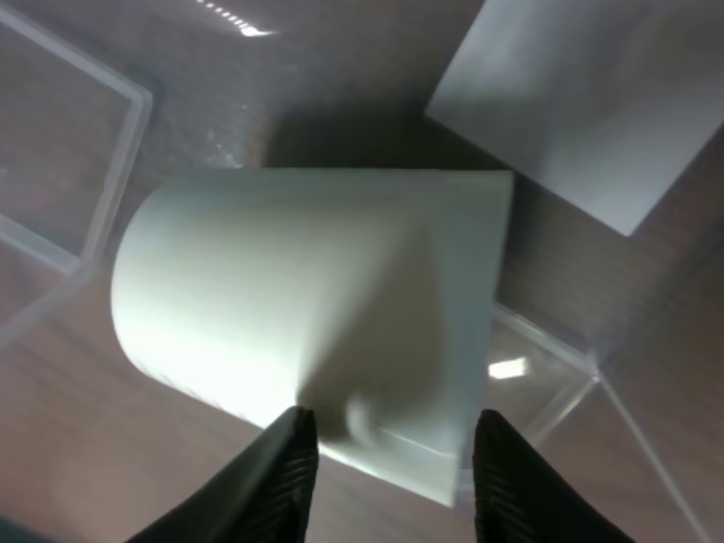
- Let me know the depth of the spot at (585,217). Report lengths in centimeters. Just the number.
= 14.5
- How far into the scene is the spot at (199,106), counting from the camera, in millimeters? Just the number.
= 156
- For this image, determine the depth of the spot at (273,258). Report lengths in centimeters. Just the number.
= 10.3
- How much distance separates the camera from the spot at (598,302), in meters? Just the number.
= 0.155
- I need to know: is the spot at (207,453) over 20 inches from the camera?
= No
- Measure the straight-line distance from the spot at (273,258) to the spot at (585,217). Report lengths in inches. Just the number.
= 3.8
